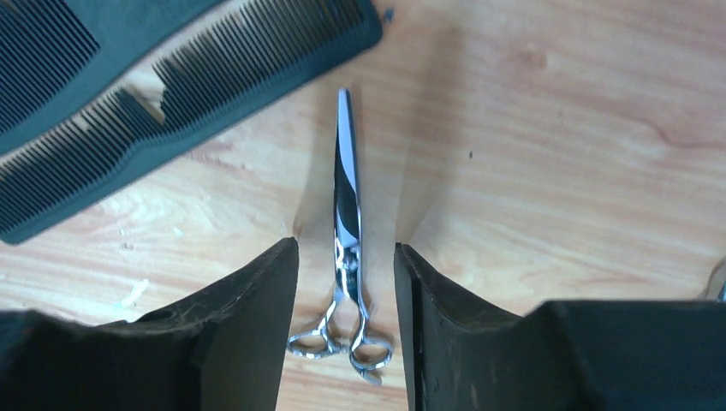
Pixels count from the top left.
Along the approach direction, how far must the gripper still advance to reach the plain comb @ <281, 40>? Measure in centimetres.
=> About 2.5 centimetres.
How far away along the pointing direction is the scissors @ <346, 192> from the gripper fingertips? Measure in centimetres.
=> The scissors @ <346, 192>: 0.7 centimetres.
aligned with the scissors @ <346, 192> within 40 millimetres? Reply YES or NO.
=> YES
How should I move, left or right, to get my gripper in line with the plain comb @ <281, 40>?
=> I'm going with left.
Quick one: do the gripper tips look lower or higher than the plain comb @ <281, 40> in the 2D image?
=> In the 2D image, the gripper tips appear lower than the plain comb @ <281, 40>.
